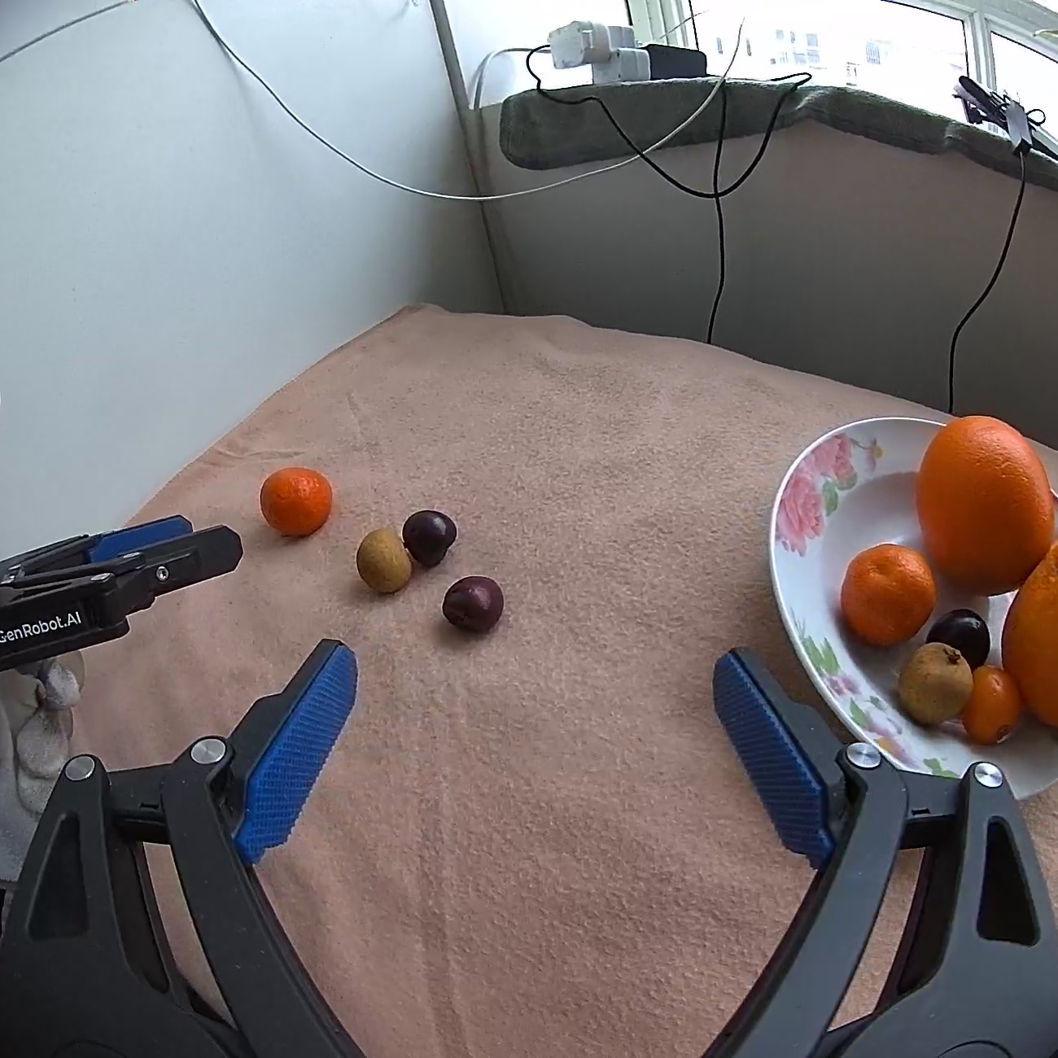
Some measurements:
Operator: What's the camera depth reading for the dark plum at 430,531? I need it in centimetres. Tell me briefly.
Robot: 22.2 cm.
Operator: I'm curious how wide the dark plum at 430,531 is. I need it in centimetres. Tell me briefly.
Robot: roughly 2.4 cm
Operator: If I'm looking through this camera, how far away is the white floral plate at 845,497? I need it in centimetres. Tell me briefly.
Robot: The white floral plate at 845,497 sits about 18.5 cm away.
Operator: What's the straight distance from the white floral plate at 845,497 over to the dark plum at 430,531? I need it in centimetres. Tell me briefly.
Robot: 18.5 cm
